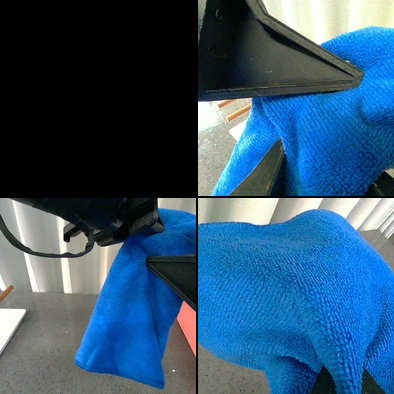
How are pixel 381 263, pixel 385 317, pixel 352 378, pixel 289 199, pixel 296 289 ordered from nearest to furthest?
pixel 352 378 → pixel 296 289 → pixel 385 317 → pixel 381 263 → pixel 289 199

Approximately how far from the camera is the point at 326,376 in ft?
0.252

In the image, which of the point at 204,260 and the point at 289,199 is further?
the point at 289,199

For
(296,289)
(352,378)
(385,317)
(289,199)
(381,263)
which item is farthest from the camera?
(289,199)

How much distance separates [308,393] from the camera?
9.1cm

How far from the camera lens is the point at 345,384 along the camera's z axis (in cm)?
7.2

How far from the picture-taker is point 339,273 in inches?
3.98

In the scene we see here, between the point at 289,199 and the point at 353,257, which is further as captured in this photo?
the point at 289,199

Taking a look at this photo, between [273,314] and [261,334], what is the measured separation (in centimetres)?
1.3

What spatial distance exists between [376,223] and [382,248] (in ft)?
0.555

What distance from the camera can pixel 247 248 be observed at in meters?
0.124

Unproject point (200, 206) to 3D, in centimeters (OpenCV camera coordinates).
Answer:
(-17.5, -16.3, 46.9)

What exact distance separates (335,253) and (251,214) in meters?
0.466

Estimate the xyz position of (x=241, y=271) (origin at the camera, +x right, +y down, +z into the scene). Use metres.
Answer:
(-0.025, -0.011, 0.112)

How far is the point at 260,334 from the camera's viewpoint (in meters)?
0.108

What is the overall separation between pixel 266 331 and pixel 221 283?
0.032 metres

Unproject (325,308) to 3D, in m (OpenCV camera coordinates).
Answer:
(0.011, 0.004, 0.083)

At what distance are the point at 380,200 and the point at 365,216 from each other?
8.0cm

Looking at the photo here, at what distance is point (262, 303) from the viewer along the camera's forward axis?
0.341ft

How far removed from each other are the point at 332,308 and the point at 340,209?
737mm

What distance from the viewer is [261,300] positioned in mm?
104

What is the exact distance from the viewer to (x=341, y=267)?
10.6 centimetres

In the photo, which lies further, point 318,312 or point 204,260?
point 204,260
